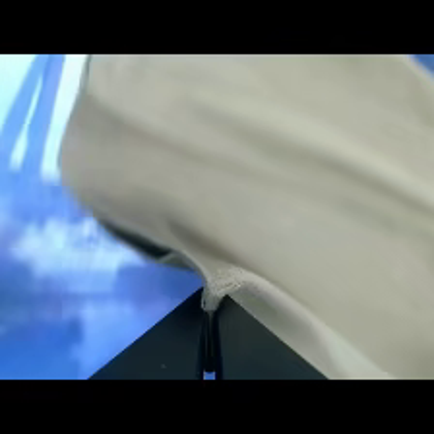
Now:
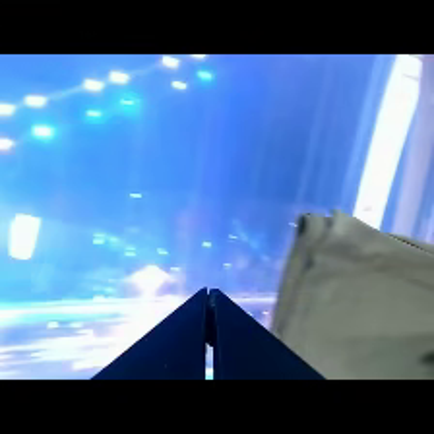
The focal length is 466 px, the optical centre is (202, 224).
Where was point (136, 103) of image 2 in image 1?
out of view
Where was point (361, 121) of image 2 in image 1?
out of view
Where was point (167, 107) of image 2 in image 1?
out of view
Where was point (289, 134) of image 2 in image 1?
out of view
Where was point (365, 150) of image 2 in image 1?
out of view
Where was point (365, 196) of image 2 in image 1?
out of view
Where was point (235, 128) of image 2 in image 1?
out of view
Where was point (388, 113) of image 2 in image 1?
out of view
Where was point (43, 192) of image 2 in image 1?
out of view
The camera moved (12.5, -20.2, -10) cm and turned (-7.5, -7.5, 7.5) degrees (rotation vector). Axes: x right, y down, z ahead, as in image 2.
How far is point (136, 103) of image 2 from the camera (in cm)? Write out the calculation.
Same point in image 1: out of view, so can't triangulate
Depth by eye: about 35.6 cm
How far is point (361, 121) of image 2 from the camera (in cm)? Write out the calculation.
Same point in image 1: out of view, so can't triangulate
Depth by eye: about 43.6 cm
